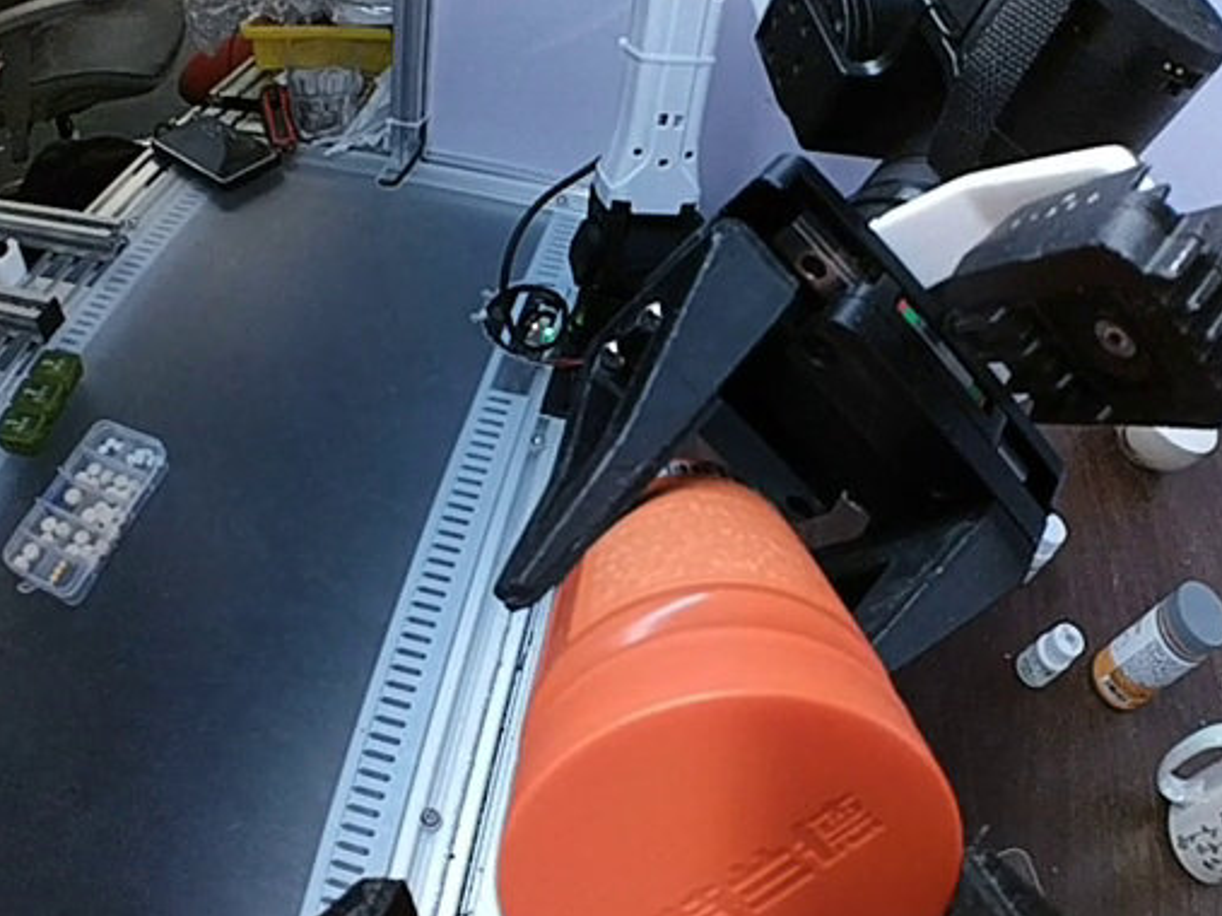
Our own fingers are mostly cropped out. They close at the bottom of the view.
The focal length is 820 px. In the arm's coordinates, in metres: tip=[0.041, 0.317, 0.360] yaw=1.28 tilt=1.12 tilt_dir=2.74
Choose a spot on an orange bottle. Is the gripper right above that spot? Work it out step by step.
Orange bottle: pixel (733, 840)
Spot straight below the gripper: (676, 909)
Gap right in the image ≈ 0.001 m
Gap up in the image ≈ 0.003 m
Image right, in the arm's axes = (cos(yaw), sin(yaw)) = (cos(1.28), sin(1.28)) = (0.287, 0.958)
Image up, in the arm's axes = (-sin(yaw), cos(yaw)) = (-0.958, 0.287)
Move = gap right × image right + gap up × image up = 0.001 × (0.287, 0.958) + 0.003 × (-0.958, 0.287) = (-0.003, 0.002) m
New position = tip + move = (0.041, 0.317) + (-0.003, 0.002) = (0.038, 0.319) m
Length of the move = √((-0.003)² + 0.002²) = 0.004 m
Lined up (within 0.02 m)? 0.004 < 0.02, so yes
